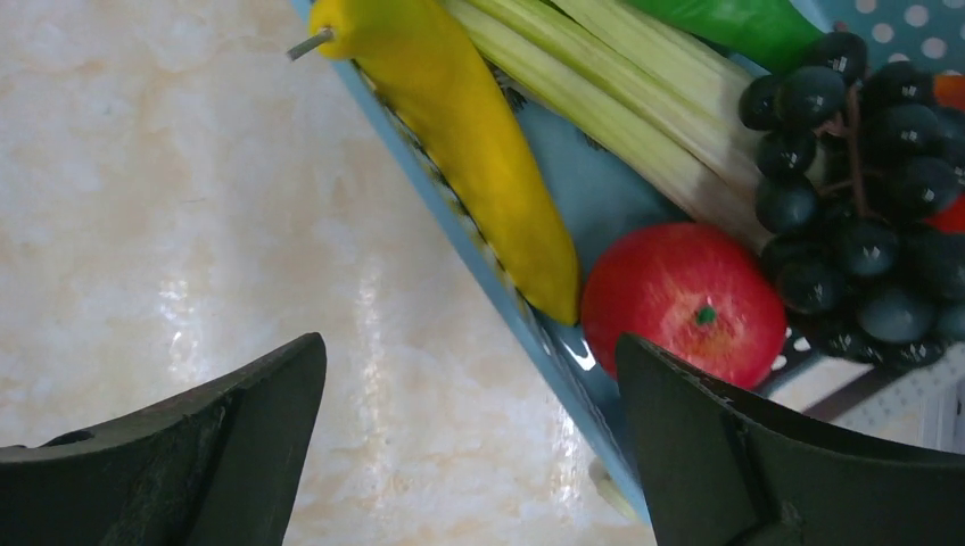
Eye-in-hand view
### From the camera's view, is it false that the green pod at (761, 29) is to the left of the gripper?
Yes

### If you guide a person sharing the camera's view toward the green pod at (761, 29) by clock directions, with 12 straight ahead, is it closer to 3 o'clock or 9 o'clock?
3 o'clock

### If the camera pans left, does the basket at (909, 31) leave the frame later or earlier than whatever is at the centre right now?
Earlier

